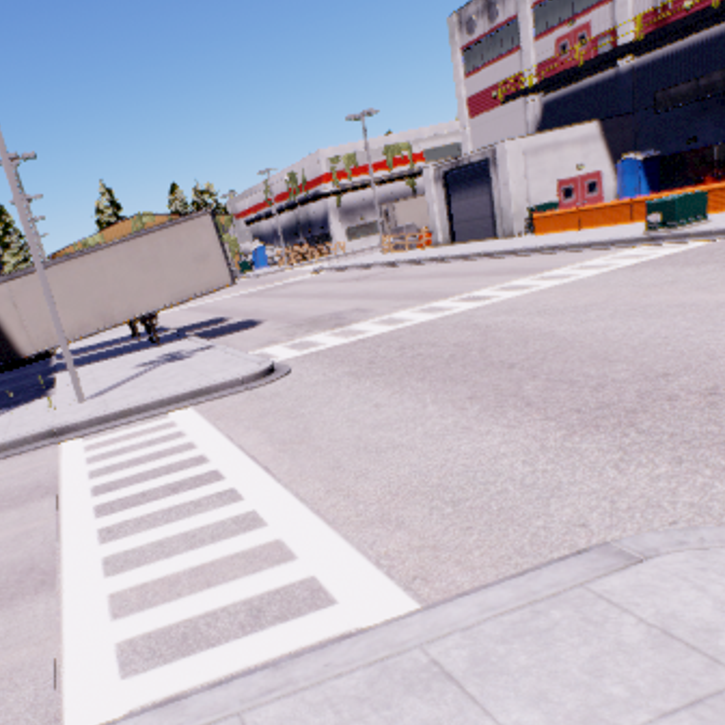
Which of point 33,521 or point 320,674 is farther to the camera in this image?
point 33,521

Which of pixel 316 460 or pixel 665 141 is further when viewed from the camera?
pixel 665 141

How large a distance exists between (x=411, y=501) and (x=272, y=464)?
280 centimetres

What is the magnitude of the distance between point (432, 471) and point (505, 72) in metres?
49.1

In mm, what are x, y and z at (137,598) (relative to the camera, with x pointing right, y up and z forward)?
(-2184, -2286, 6190)

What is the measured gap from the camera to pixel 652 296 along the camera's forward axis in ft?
54.9

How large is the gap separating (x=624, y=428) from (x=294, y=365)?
9891mm

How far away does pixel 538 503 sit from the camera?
692cm

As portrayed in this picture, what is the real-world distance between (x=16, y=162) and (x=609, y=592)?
4022cm

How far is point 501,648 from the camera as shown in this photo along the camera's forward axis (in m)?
4.23

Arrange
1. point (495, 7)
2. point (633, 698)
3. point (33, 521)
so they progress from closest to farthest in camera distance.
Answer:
point (633, 698) → point (33, 521) → point (495, 7)

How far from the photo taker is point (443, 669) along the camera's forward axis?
409 cm

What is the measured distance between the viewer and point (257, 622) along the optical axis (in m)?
5.44

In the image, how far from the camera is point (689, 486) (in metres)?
6.77

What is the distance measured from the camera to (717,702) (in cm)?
356

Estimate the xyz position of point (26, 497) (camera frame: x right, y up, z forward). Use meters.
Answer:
(-5.38, -2.14, 10.24)

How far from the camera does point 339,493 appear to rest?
26.6 ft

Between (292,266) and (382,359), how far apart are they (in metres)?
59.6

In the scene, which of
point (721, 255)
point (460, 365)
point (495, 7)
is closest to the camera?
point (460, 365)

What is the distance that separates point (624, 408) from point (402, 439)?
2.80 metres

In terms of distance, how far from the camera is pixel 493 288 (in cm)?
2404

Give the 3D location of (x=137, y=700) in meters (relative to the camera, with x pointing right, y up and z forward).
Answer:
(-1.65, -2.48, 4.58)

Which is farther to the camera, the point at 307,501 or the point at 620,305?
the point at 620,305
